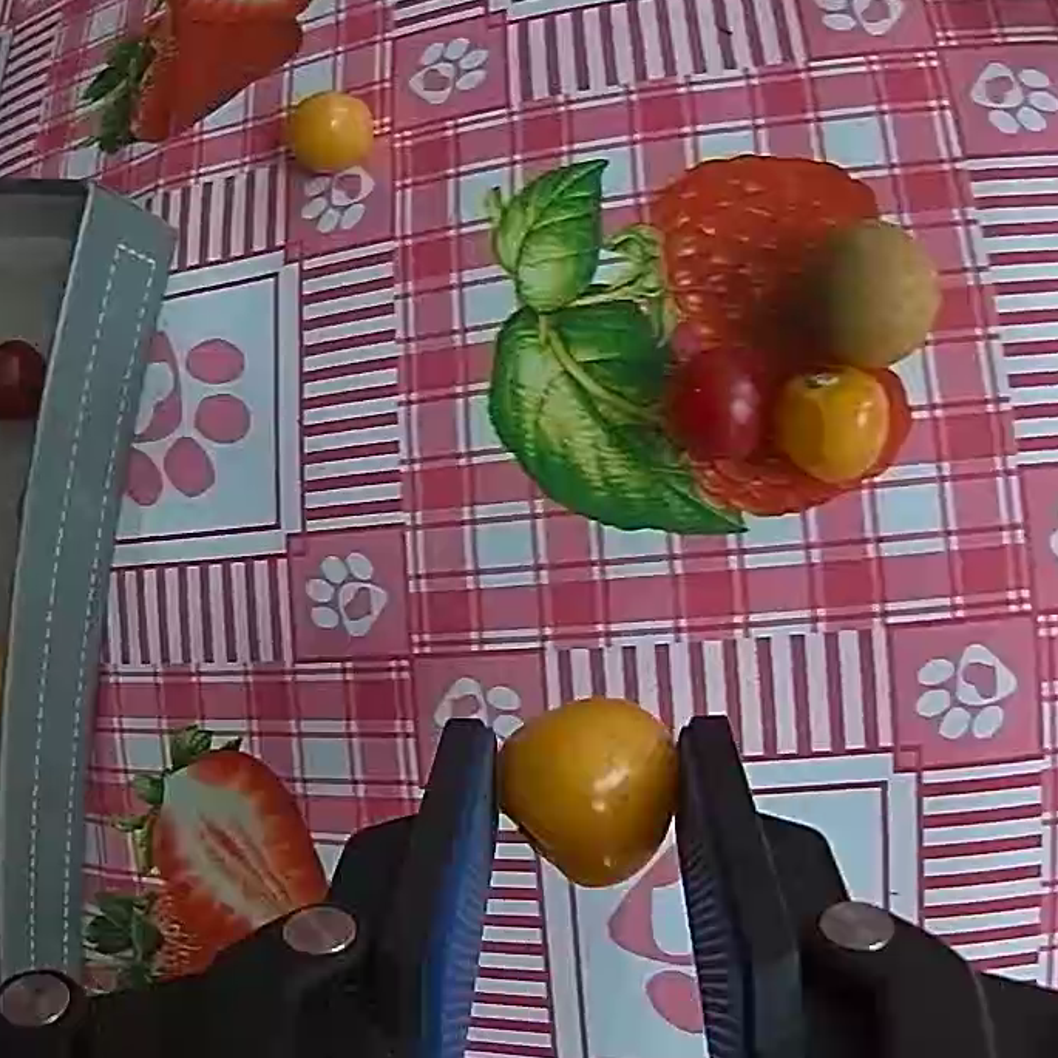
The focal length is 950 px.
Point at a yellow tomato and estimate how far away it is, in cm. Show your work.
Location: (590, 777)
Endpoints: (538, 717), (656, 850)
Apparent size = sqrt((656 - 538)^2 + (850 - 717)^2) = 178 px
Actual size ≈ 2.3 cm
Distance from the camera = focal length * actual size / apparent size = 950 * 2.3 / 178 = 12.3 cm
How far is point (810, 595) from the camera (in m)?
0.183
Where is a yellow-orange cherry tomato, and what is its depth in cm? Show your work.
Location: (831, 414)
Endpoints: (832, 369), (832, 484)
Apparent size = 484 - 369 = 115 px
Actual size ≈ 2.1 cm
Distance from the camera = focal length * actual size / apparent size = 950 * 2.1 / 115 = 17.3 cm
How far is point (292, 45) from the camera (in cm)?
22.6
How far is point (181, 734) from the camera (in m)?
0.215
